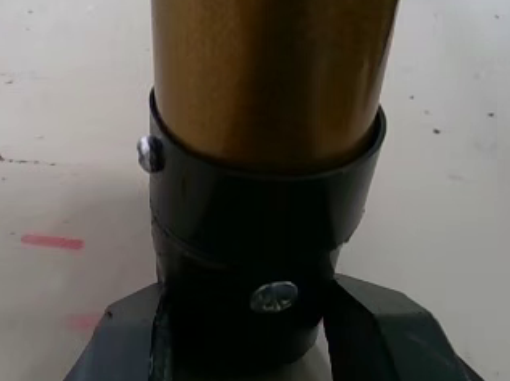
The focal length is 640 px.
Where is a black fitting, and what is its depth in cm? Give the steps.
Position in the image: (246, 243)
Endpoints: (153, 232), (341, 244)
Span in pixels = √((341 − 153)² + (244 − 232)²) = 188 px
Real span ≈ 2.4 cm
Depth = focal length × real span ÷ span in pixels = 640 × 2.4 ÷ 188 = 8.2 cm
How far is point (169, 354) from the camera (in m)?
0.08
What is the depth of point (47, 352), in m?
0.10
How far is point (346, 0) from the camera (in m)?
0.06
